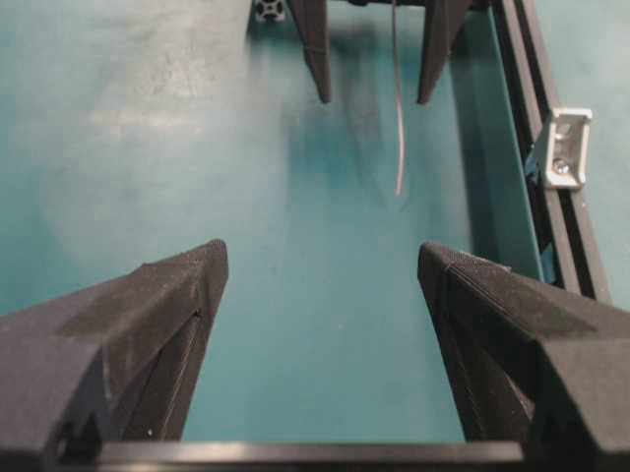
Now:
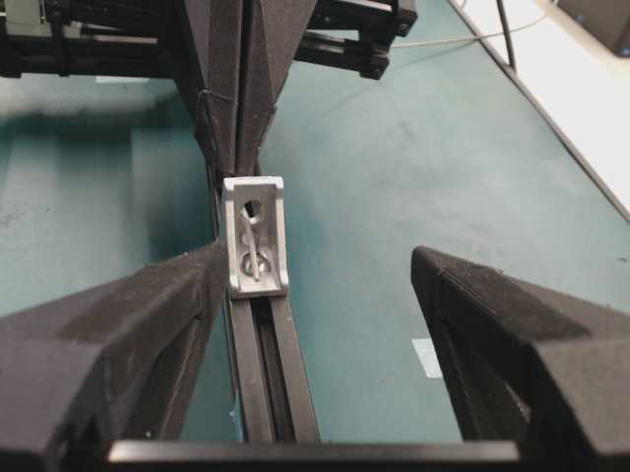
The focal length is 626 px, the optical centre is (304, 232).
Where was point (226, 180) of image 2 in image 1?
[554, 109]
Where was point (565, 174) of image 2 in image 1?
out of view
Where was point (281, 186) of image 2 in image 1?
[590, 116]
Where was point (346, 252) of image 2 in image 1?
[606, 161]
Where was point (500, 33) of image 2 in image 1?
out of view
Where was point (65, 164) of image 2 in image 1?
[397, 76]
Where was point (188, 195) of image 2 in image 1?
[486, 107]
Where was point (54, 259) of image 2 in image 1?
[401, 147]
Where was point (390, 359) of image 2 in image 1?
out of view
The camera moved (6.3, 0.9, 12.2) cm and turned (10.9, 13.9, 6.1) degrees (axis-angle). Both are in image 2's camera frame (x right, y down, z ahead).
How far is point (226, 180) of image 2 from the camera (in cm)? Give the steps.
In image 1: (554, 109)
Lens distortion: small
With the camera's turn undone = (554, 109) rotated by (-10.9, -13.9, -6.1) degrees = (380, 218)
Disparity in x = 380 - 226 = 154 px
Pixels from centre = 380 - 304 = 76 px
Depth = (focal length × move right - pixels from centre × move ahead) / disparity = (626 × 6.3 - 76 × 12.2) / 154 = (3943.8 - 927.2) / 154 = 3016.6 / 154 = 19.6 cm
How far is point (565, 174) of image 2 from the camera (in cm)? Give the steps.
In image 1: out of view, so can't triangulate
Depth ≈ 33.7 cm
